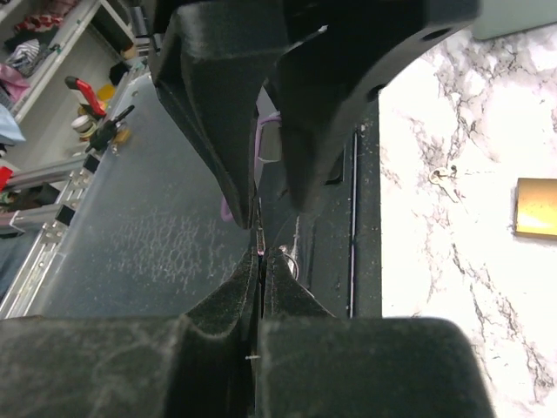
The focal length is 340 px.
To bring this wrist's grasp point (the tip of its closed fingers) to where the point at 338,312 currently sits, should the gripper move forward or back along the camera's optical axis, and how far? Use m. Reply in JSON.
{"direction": "forward", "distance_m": 0.182}

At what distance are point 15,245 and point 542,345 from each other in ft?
2.70

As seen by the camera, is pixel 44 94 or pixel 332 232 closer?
pixel 332 232

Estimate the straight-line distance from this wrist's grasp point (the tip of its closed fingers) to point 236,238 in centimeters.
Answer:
28.4

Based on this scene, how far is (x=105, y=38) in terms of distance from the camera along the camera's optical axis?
254.1cm

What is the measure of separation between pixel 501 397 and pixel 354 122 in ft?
0.81

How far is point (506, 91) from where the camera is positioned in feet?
1.24

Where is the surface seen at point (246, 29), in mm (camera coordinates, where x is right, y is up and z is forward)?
(-7, 36, 66)

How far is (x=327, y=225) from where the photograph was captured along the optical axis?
0.39 m

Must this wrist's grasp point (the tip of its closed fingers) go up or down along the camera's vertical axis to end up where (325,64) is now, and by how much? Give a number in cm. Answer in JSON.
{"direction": "up", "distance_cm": 7.1}

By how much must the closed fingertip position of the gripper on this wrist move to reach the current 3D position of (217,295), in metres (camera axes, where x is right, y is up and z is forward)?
(-0.012, -0.003, -0.056)

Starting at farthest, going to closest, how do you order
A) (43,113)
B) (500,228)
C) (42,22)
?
(43,113) → (42,22) → (500,228)

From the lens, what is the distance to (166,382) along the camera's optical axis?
3.5 cm

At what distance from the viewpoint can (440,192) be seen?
1.147ft

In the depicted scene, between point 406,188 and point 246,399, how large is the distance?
0.34 metres

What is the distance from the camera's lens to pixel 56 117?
2.14 metres

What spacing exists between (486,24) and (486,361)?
38.0cm

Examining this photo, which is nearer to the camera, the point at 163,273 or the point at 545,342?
the point at 545,342

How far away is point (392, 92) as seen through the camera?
0.45 metres

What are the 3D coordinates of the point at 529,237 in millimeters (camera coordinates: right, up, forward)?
(214, -22, 290)

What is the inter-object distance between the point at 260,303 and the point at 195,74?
5.7cm

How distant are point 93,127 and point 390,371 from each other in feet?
8.13

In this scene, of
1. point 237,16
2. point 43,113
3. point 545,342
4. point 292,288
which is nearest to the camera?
point 237,16

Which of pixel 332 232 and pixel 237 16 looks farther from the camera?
pixel 332 232

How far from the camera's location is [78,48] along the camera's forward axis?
2.34 m

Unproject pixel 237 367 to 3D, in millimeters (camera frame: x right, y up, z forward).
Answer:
(-7, -26, 57)

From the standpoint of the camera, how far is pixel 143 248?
492 mm
